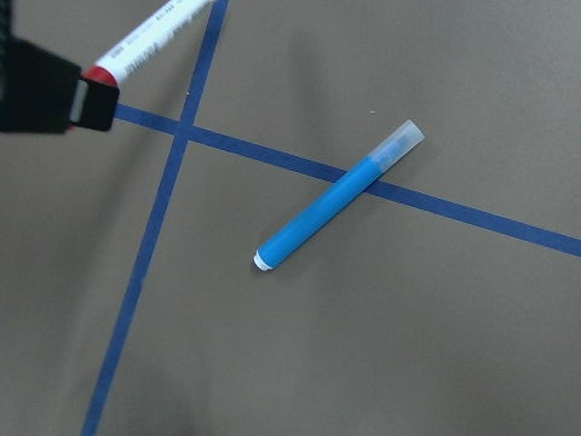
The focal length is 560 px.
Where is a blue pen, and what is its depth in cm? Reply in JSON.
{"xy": [334, 199], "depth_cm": 34.8}
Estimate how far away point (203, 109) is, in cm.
37.4
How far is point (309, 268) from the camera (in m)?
0.36
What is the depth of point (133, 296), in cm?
36.8
